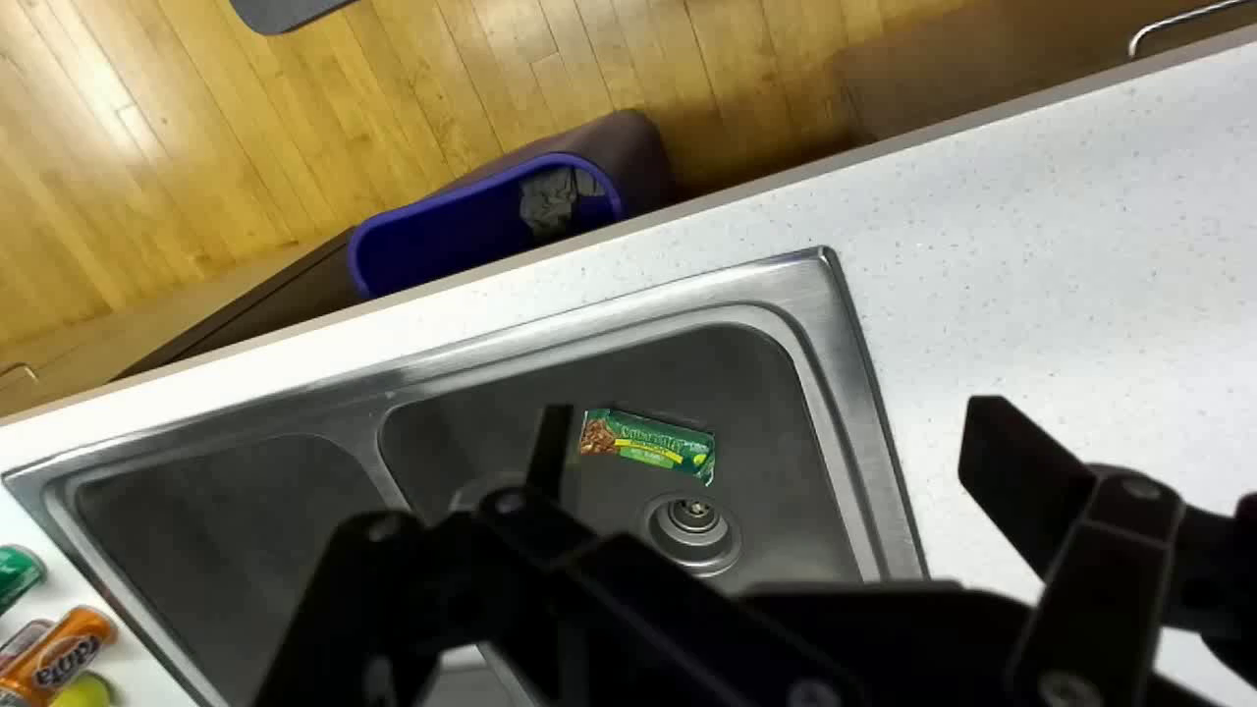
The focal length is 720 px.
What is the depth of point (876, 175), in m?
0.42
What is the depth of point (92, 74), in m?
1.45
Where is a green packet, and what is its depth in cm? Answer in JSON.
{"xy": [665, 445], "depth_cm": 69.2}
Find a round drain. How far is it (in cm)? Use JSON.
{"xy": [691, 531], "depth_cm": 78.0}
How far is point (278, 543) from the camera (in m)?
0.88
